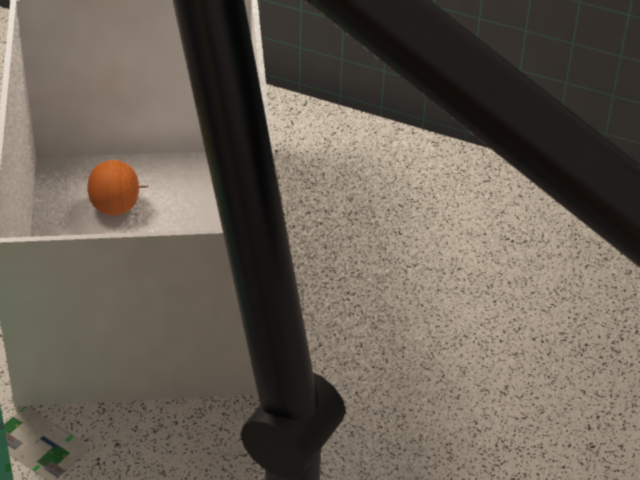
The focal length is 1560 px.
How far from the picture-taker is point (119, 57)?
1.709 m

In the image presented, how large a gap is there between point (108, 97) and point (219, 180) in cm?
67.0

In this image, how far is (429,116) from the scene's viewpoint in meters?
1.879

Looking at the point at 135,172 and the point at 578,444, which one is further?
the point at 135,172

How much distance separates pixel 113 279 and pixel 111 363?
4.45 inches

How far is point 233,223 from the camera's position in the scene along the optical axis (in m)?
1.126

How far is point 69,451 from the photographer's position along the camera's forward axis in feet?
4.870

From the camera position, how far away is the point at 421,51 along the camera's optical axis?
36.01 inches

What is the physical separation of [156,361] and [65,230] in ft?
0.893

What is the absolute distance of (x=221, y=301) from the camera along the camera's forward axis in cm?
145.1

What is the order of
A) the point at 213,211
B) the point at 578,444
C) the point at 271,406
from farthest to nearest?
the point at 213,211 → the point at 578,444 → the point at 271,406

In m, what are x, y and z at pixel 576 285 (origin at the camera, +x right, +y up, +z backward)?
(0.275, -0.049, -1.669)

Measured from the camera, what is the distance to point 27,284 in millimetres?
1413

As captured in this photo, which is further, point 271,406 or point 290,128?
point 290,128

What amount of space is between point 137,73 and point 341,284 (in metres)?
0.330

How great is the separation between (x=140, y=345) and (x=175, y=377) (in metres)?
0.057

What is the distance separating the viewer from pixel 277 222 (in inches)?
44.68

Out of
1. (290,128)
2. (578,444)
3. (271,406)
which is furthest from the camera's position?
(290,128)

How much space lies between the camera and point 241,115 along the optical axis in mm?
1068

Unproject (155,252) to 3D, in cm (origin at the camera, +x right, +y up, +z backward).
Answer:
(-14.8, -1.1, -140.0)

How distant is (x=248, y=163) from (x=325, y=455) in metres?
0.479

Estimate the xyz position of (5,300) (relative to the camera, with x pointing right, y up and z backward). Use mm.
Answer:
(-288, -55, -1425)

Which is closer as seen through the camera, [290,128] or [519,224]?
[519,224]
